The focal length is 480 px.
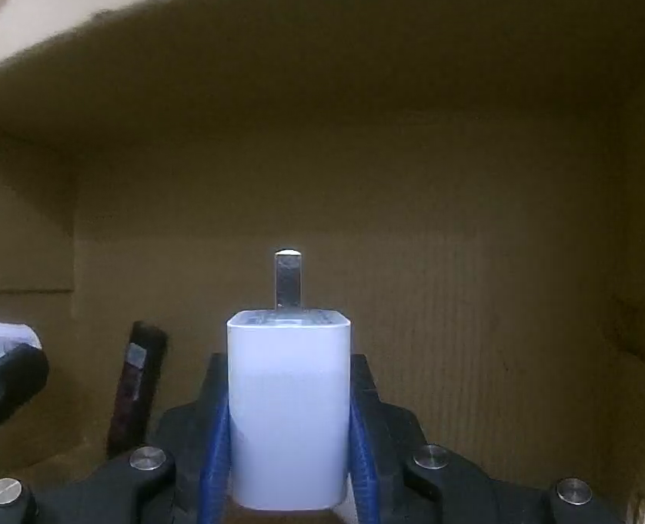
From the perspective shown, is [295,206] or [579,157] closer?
[579,157]

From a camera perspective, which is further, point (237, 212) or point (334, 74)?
point (237, 212)

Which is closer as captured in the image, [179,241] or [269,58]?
[269,58]

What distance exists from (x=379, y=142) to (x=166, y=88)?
87mm

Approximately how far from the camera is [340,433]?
0.319 ft

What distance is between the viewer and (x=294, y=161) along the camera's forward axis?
201mm

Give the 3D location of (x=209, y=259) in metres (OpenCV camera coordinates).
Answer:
(-0.052, -0.001, 0.214)

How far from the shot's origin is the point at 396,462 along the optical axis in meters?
0.080

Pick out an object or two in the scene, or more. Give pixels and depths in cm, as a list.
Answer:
- white charger plug [289,409]: 9.6 cm

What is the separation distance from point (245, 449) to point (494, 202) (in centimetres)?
13.0

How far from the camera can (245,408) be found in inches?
3.81

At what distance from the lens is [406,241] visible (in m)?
0.185

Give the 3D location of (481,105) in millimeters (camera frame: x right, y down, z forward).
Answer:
(64, -61, 173)

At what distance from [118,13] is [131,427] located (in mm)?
192

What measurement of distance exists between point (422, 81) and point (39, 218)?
20.0cm

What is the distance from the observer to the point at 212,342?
0.696ft

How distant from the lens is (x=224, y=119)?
0.201m

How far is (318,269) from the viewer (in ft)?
0.646
